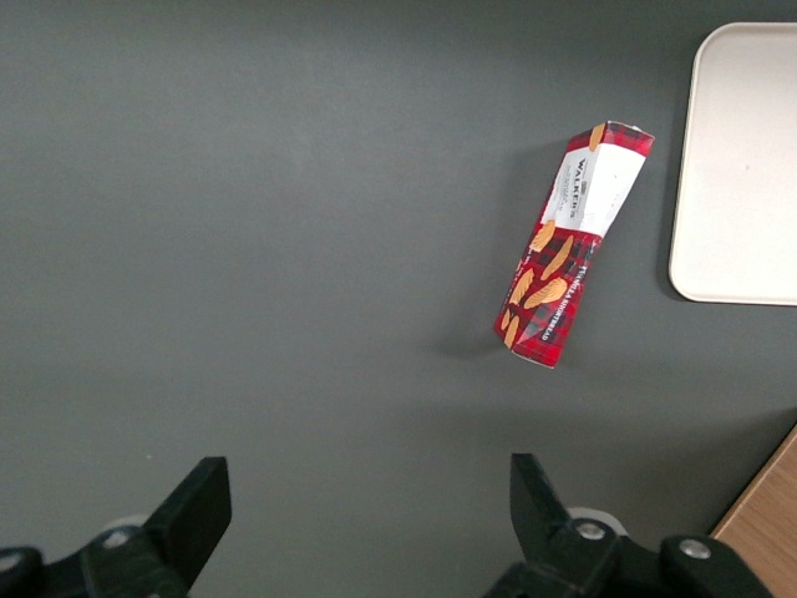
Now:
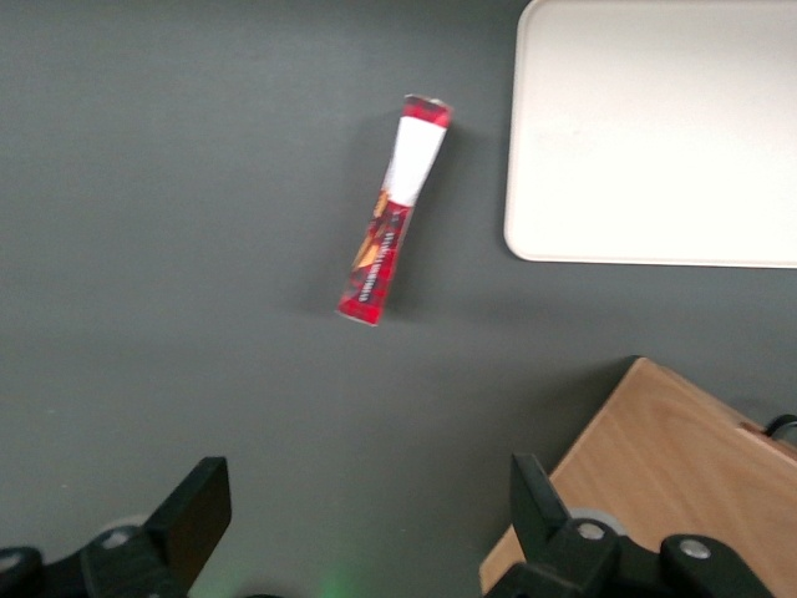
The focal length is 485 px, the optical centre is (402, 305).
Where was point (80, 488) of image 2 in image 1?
hidden
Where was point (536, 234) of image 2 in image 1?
[701, 273]
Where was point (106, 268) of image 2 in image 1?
[229, 300]
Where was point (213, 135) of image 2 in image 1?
[360, 162]
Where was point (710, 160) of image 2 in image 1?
out of view
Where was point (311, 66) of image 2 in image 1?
[471, 95]
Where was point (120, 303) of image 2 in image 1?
[240, 339]
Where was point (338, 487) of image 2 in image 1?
[463, 549]
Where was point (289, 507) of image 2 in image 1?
[406, 572]
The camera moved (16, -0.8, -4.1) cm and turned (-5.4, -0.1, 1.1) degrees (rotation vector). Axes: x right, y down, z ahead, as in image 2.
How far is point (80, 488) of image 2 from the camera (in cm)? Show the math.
In image 1: hidden, so can't triangulate
Depth by eye ≈ 64.6 cm
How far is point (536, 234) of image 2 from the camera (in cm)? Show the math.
In image 1: (701, 273)
Lens distortion: small
Corrected for the turn = (701, 273) rotated by (5.4, 0.1, -1.1) degrees = (704, 221)
Parallax in x = 704 - 536 = 168 px
Pixels from centre = 704 - 402 = 302 px
Depth = (focal length × move right - pixels from centre × move ahead) / parallax = (485 × 16 - 302 × (-4.1)) / 168 = (7760 - (-1238.2)) / 168 = 8998.2 / 168 = 53.6 cm
